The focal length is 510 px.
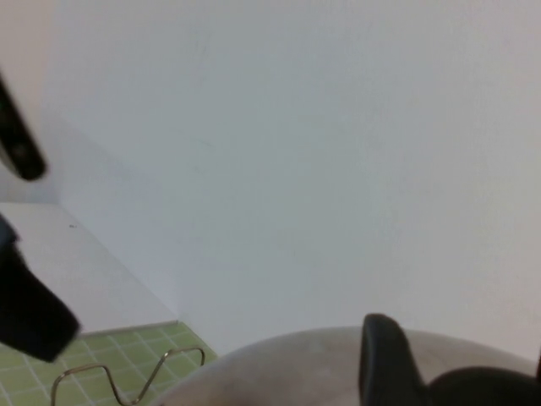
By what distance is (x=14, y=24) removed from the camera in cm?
101.4

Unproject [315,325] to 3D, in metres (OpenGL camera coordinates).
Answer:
(0.050, -0.119, -0.552)

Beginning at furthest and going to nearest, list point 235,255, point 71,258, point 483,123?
point 71,258, point 235,255, point 483,123

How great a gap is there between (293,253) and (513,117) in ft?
0.867

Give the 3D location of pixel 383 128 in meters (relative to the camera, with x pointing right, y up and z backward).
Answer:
(0.105, 0.078, -0.471)

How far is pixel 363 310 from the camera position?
0.500 metres

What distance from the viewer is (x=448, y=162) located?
0.427 metres

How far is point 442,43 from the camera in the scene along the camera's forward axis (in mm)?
428

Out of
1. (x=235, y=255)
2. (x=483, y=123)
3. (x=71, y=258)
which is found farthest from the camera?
(x=71, y=258)

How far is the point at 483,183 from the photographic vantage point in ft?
1.333

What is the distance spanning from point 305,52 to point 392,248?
0.728 ft

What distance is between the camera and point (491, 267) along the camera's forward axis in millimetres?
406

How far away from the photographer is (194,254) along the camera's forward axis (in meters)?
0.724

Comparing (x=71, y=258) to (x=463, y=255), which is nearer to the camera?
(x=463, y=255)

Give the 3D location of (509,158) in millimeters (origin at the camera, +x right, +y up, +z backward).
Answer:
(182, 42, -392)

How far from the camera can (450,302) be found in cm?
43.1

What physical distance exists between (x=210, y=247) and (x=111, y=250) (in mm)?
317

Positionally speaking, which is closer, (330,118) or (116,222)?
(330,118)

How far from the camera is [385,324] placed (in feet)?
0.362

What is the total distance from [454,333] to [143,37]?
596 mm

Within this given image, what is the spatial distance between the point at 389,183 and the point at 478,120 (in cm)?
9.4

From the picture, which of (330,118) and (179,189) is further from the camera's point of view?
(179,189)

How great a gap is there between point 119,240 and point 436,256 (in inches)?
24.06
